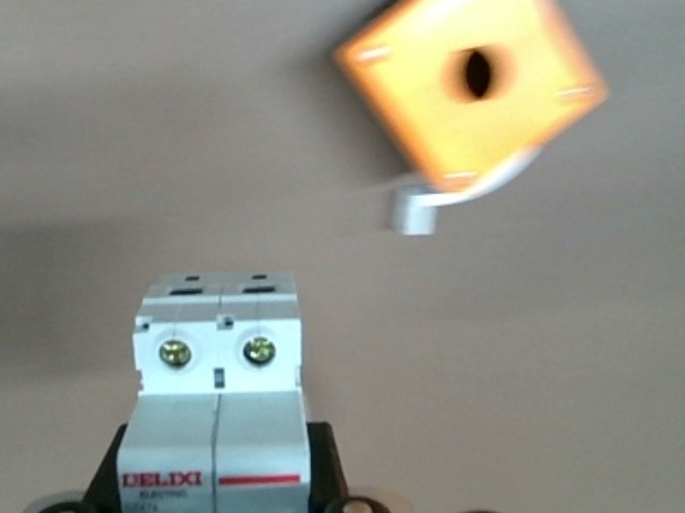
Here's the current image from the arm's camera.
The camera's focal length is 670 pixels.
Looking from the camera, how much further away is the surface at 668,95 than the surface at 476,151 (inches)? Round it. Just the number.
Answer:
3
Depth-wise, which is further back, the surface at 294,380 or the circuit breaker located at 217,460?
Answer:
surface at 294,380
How far back from the lens is the surface at 661,393 (inches)? Round it. Just the number.
Answer:
16
